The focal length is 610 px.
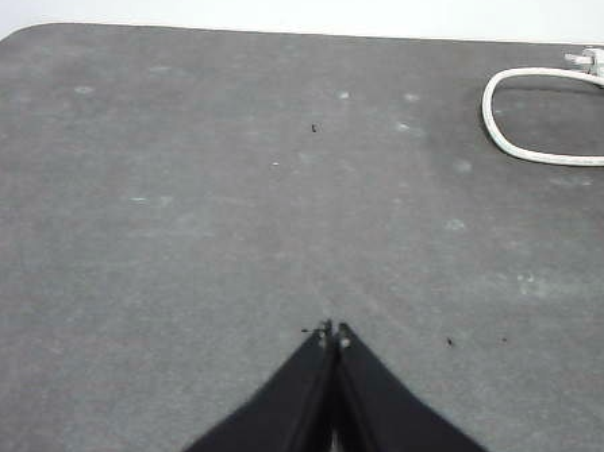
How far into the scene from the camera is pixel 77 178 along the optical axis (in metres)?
0.44

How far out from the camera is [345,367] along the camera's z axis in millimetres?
107

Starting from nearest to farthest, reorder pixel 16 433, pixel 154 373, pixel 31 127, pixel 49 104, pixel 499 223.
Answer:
pixel 16 433 < pixel 154 373 < pixel 499 223 < pixel 31 127 < pixel 49 104

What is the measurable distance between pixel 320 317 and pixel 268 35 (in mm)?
496

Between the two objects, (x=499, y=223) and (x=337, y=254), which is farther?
(x=499, y=223)

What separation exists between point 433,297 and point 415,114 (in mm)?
259

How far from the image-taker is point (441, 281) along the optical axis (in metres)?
0.35

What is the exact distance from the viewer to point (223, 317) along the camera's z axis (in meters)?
0.32

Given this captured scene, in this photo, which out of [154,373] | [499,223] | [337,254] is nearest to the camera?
[154,373]

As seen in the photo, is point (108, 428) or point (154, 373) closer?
point (108, 428)

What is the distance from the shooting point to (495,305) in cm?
33.1

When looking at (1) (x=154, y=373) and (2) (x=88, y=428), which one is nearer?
(2) (x=88, y=428)

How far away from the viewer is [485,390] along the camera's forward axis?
0.922 feet

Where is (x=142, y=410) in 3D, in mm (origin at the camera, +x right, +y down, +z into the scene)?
(-69, 80, 271)

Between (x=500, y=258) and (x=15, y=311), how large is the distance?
0.27 m

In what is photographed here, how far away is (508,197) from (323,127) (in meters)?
0.17

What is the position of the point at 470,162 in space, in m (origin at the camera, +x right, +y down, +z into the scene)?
(0.132, -0.050, 0.473)

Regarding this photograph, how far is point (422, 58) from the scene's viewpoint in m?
0.68

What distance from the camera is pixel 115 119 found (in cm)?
52.0

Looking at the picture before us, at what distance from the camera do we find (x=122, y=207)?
406mm

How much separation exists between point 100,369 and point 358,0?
0.56 metres

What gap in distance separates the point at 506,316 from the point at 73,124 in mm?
372

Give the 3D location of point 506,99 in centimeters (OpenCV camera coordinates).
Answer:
(19.8, -12.4, 58.7)
